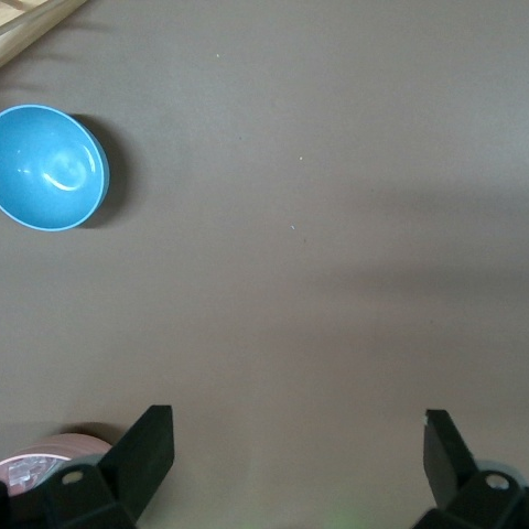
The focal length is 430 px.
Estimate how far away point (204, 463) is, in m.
0.62
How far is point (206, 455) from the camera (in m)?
0.62
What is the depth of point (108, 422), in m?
0.60
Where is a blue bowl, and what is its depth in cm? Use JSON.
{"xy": [42, 164], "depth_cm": 49.1}
